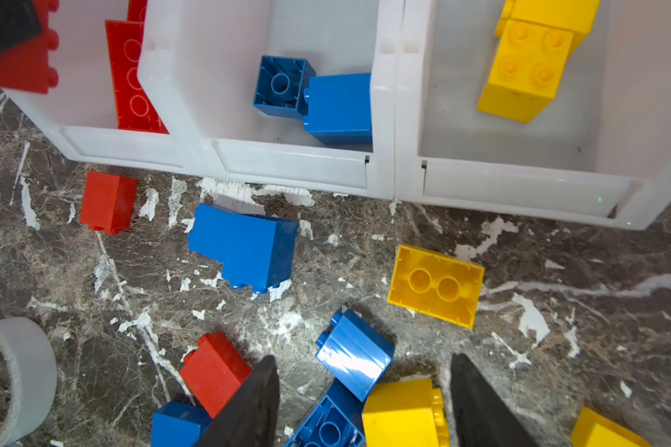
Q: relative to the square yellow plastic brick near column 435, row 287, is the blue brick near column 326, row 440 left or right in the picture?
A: left
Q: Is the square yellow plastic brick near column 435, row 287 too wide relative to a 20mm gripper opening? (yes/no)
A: yes
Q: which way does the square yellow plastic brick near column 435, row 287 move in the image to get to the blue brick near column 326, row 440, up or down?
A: down
